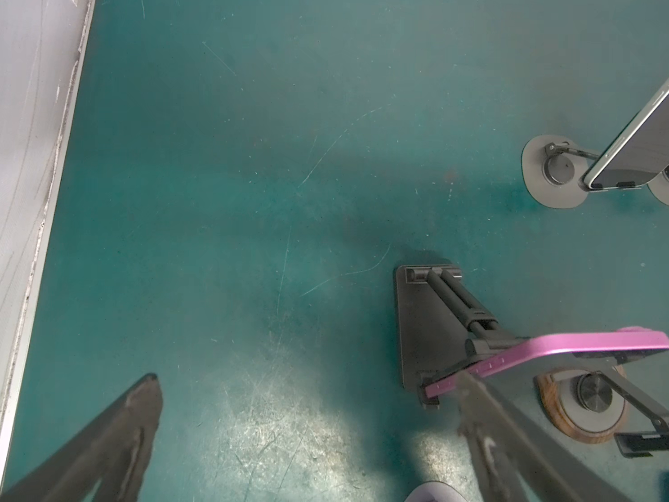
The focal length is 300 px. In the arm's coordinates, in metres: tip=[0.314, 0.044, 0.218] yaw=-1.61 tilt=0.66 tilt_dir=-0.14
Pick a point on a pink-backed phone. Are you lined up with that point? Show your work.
Pink-backed phone: at (633, 338)
Going straight down, the gripper lands at: (289, 321)
Gap right in the image ~ 0.158 m
Gap up in the image ~ 0.008 m, after correcting for the viewing angle (in raw pixels, the point is below the landing spot)
Image right, in the arm's axes = (cos(yaw), sin(yaw)) = (cos(-1.61), sin(-1.61)) = (-0.039, -0.999)
Image up, in the arm's axes = (-sin(yaw), cos(yaw)) = (0.999, -0.039)
Move = gap right * image right + gap up * image up = 0.158 * (-0.039, -0.999) + 0.008 * (0.999, -0.039) = (0.002, -0.158) m
Goal = tip + move = (0.314, 0.044) + (0.002, -0.158) = (0.316, -0.114) m
Distance to move = sqrt(0.002**2 + (-0.158)**2) = 0.158 m
Lined up (within 0.02 m)? 0.158 >= 0.02, so no
